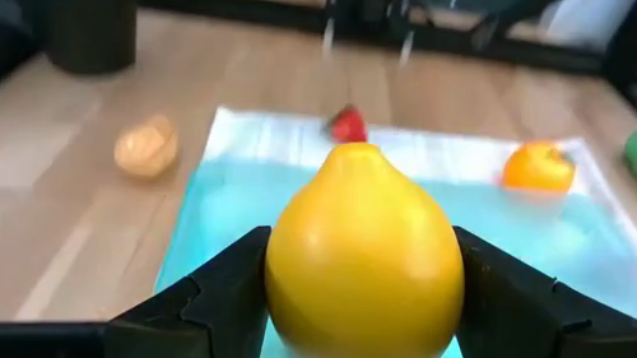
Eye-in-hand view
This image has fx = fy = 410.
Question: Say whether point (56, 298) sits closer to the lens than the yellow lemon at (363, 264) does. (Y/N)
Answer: N

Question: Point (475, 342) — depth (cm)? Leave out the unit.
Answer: 8.4

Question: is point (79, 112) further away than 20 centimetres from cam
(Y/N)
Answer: Y

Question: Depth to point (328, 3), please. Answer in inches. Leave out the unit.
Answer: 23.4

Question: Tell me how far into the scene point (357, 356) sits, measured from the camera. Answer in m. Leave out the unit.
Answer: 0.074

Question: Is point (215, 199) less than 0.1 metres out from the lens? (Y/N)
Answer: N

